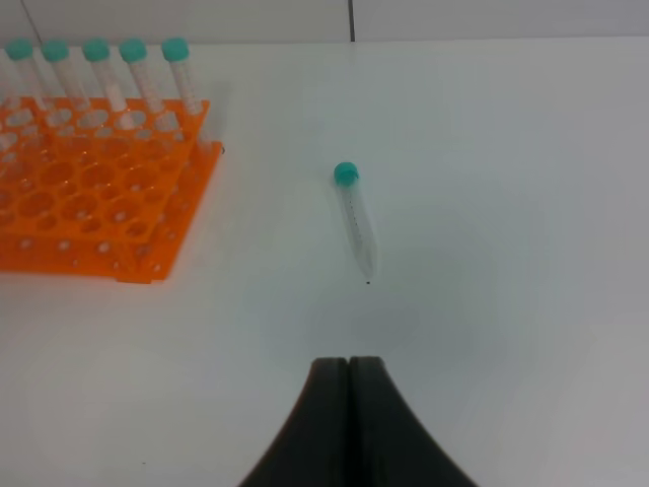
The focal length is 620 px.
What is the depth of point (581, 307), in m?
0.445
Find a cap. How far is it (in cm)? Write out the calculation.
Location: (174, 48)
Endpoints: (163, 52), (188, 46)
Size in the image = √((188 - 163)² + (52 - 46)²) = 26 px
Physical size ≈ 2.0 cm
Depth = focal length · physical size / size in the image = 620 · 2.0 / 26 = 47.7 cm
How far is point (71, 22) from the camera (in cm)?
74.8
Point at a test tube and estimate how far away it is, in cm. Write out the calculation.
Location: (95, 50)
Endpoints: (93, 40), (122, 127)
Size in the image = √((122 - 93)² + (127 - 40)²) = 92 px
Physical size ≈ 7.7 cm
Depth = focal length · physical size / size in the image = 620 · 7.7 / 92 = 51.9 cm
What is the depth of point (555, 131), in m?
0.574
